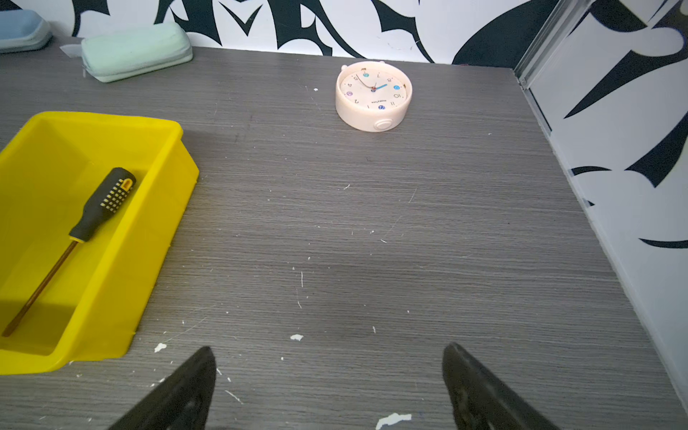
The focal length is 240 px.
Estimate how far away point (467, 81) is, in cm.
45.6
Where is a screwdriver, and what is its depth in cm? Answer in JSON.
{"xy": [100, 202], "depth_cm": 28.6}
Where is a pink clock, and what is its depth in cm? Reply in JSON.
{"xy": [373, 96], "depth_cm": 37.1}
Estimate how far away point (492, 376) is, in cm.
7.2
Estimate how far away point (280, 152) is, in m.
0.36
